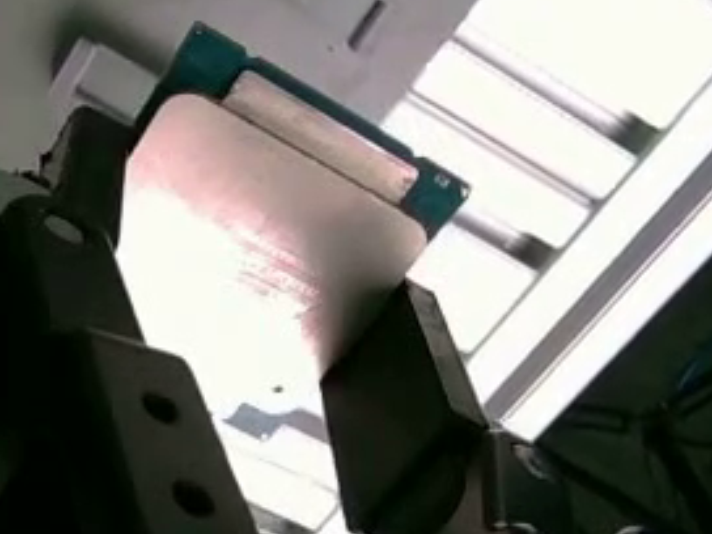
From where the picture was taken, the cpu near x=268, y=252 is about 14.3 cm away.
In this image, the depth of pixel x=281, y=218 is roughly 14.1 cm.
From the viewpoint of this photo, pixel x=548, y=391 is 31.9 cm away.
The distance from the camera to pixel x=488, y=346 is 31.1 cm.
